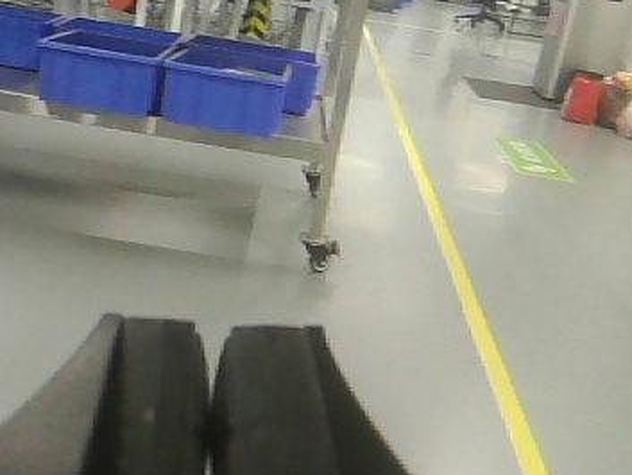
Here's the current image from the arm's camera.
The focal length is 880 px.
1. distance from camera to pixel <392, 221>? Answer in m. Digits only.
3.232
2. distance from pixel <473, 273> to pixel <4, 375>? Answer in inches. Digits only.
62.5
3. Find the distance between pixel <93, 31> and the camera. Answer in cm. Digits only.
275.1
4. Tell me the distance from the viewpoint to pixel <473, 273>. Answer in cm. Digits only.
291.8
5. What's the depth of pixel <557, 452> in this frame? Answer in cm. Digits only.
204.0
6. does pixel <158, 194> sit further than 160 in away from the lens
No
